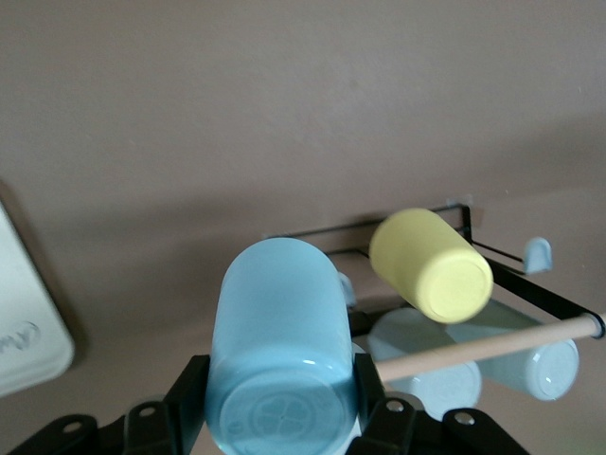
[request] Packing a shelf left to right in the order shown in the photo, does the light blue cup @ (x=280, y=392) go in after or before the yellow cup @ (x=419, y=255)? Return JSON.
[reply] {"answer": "before"}
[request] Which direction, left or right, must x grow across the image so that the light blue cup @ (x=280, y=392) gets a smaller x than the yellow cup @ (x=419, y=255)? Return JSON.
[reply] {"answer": "right"}
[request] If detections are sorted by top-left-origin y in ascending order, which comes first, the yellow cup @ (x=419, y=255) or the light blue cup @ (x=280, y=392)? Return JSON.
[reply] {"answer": "the yellow cup"}
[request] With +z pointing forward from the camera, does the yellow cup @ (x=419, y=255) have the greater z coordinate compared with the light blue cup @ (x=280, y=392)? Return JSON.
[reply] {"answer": "yes"}
